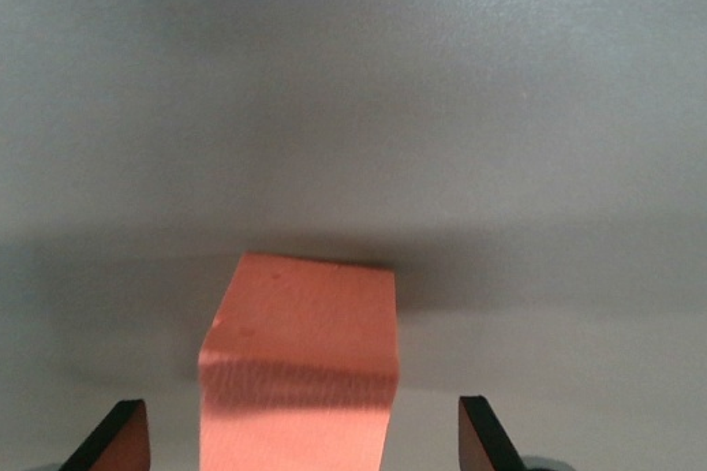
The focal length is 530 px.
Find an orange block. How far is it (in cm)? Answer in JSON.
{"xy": [298, 357], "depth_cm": 14.9}
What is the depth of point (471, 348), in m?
0.22
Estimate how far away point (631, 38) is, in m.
0.17
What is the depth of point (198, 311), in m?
0.22
